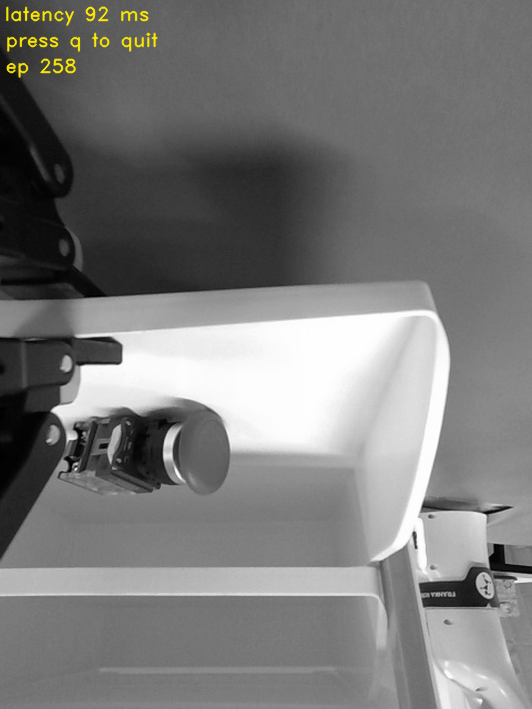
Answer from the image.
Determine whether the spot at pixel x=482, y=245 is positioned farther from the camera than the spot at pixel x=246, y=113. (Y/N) Y
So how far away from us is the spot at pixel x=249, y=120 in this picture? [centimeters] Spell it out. seventeen centimetres
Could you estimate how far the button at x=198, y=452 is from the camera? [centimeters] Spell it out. twenty centimetres
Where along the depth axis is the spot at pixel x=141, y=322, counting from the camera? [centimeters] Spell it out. thirteen centimetres
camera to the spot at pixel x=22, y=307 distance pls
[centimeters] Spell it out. thirteen centimetres
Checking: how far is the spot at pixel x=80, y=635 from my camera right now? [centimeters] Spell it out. forty-four centimetres
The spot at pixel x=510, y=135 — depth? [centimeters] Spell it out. eighteen centimetres
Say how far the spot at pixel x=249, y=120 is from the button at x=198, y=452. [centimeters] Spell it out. fourteen centimetres
